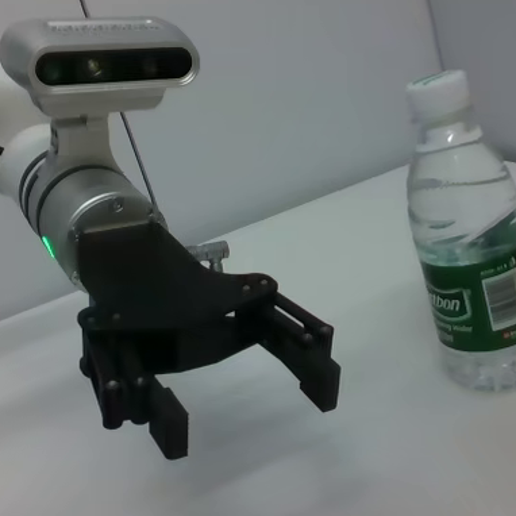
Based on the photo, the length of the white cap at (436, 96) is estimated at 3.1cm.
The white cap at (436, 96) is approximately 2.1cm in width.
